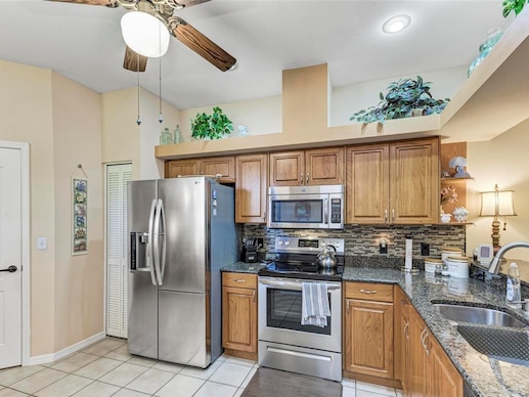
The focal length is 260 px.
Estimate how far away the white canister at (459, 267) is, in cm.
224.4
